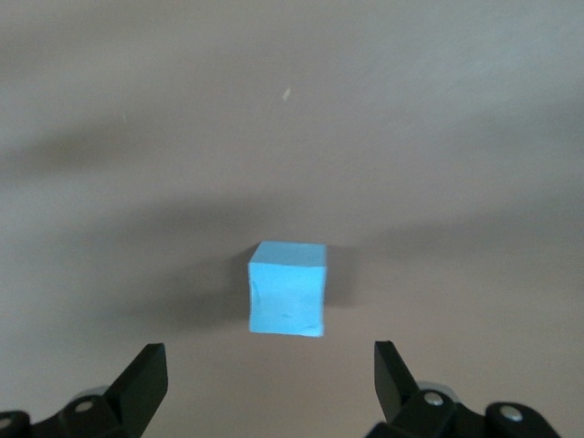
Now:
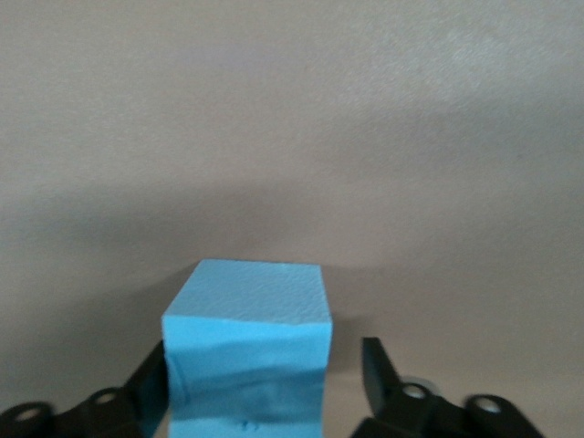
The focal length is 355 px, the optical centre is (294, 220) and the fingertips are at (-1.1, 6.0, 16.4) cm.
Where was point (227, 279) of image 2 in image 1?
[276, 249]
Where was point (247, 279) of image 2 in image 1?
[287, 250]
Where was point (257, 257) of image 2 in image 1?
[291, 240]
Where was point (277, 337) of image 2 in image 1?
[300, 272]
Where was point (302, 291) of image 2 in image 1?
[314, 255]
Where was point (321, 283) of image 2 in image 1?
[325, 252]
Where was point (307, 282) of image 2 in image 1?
[317, 251]
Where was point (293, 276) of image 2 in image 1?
[310, 249]
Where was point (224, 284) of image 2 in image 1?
[274, 251]
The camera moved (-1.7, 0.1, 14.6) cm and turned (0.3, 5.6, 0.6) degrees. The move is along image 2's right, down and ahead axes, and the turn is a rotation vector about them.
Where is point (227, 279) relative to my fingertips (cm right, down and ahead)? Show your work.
Same point in image 1: (276, 249)
Lens distortion: small
With the camera's turn undone = (276, 249) rotated by (-0.3, -5.6, -0.6) degrees = (241, 252)
Shift in y = 252 − 279 = -27 px
Pixels from centre = 252 − 220 = 32 px
Depth = (focal length × move down − pixels from centre × move ahead) ÷ shift = (355 × 0.1 − 32 × 14.6) ÷ (-27) = (35.5 − 467.2) ÷ (-27) = -431.7 ÷ (-27) = 16.0 cm
Right of the camera = (x − centre x) × depth ÷ focal length = (227 − 294) × 16.0 ÷ 355 = -3.0 cm
Down from the camera = (y − centre y) × depth ÷ focal length = (279 − 220) × 16.0 ÷ 355 = 2.7 cm
From the fingertips = (right, down, depth) − fingertips = (-3.0, 2.7, 16.0) − (-1.1, 6.0, 16.4) = (-1.9, -3.3, -0.4) cm
Between the fingers? no
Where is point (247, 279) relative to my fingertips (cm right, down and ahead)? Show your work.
Same point in image 1: (287, 250)
Lens distortion: small
With the camera's turn undone = (287, 250) rotated by (-0.3, -5.6, -0.6) degrees = (252, 252)
Shift in y = 252 − 279 = -27 px
Pixels from centre = 252 − 220 = 32 px
Depth = (focal length × move down − pixels from centre × move ahead) ÷ shift = (355 × 0.1 − 32 × 14.6) ÷ (-27) = (35.5 − 467.2) ÷ (-27) = -431.7 ÷ (-27) = 16.0 cm
Right of the camera = (x − centre x) × depth ÷ focal length = (247 − 294) × 16.0 ÷ 355 = -2.1 cm
Down from the camera = (y − centre y) × depth ÷ focal length = (279 − 220) × 16.0 ÷ 355 = 2.7 cm
From the fingertips = (right, down, depth) − fingertips = (-2.1, 2.7, 16.0) − (-1.1, 6.0, 16.4) = (-1.0, -3.3, -0.4) cm
Between the fingers? no
